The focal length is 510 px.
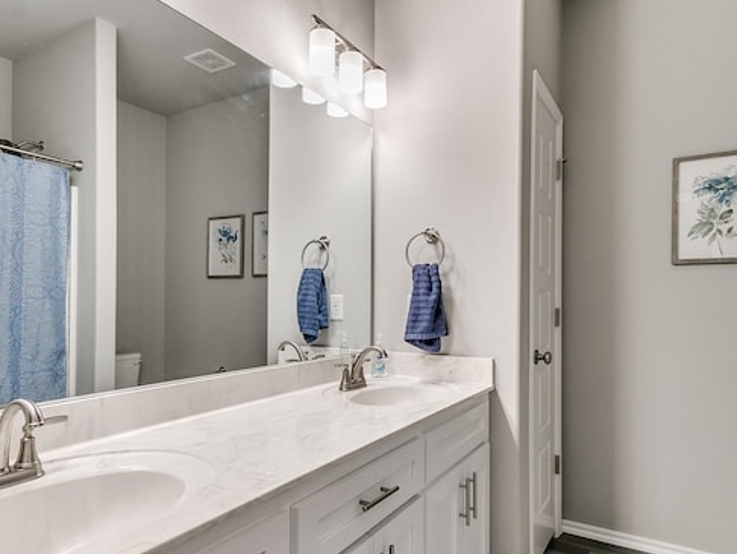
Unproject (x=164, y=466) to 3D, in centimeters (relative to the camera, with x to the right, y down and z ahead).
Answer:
(-40, 37, 98)

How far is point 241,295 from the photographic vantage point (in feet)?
5.37

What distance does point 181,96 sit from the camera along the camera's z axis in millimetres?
1478

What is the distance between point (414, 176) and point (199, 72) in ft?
3.21

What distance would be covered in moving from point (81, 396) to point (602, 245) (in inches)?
89.8

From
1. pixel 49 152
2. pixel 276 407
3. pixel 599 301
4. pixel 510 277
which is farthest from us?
pixel 599 301

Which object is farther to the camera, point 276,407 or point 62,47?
point 276,407

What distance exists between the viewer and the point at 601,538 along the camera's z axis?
2391 millimetres

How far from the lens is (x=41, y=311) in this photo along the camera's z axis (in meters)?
1.11

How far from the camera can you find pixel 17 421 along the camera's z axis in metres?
1.02

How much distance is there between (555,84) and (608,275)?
0.96 meters

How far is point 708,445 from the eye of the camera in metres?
2.20

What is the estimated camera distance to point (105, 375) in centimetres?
123

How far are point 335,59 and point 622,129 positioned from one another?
1.41 metres

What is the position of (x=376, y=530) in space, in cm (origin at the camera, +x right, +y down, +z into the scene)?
(2, 61, 119)

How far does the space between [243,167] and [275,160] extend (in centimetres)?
18

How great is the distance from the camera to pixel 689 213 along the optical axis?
89.7 inches

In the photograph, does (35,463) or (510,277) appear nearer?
(35,463)

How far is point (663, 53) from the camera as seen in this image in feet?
7.83

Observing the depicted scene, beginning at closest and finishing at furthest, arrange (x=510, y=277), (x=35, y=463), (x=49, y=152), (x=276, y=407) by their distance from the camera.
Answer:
(x=35, y=463), (x=49, y=152), (x=276, y=407), (x=510, y=277)

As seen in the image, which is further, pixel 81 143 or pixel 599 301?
pixel 599 301

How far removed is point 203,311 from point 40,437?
0.55 m

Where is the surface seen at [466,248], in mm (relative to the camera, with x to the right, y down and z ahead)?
(394, -114, 2035)
